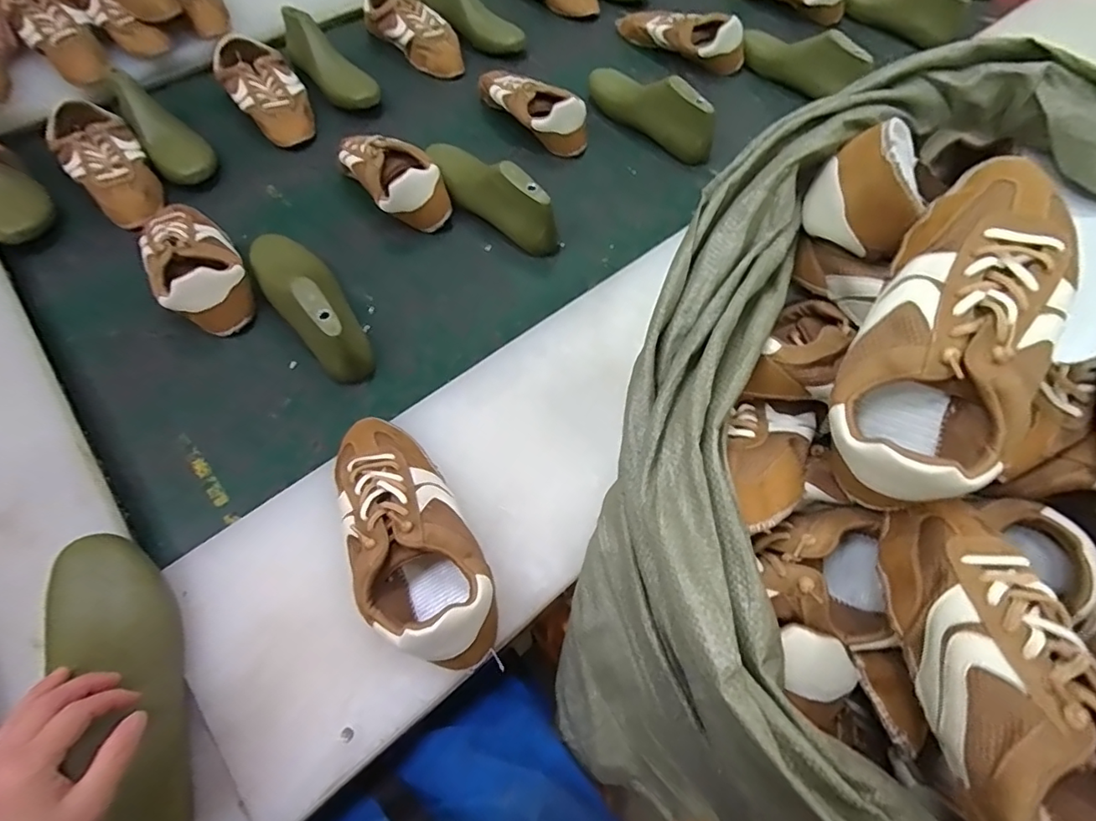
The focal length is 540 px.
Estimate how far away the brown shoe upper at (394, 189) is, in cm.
76.3
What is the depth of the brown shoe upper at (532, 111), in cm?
87.1
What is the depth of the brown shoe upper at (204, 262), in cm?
66.6
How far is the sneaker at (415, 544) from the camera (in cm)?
46.2
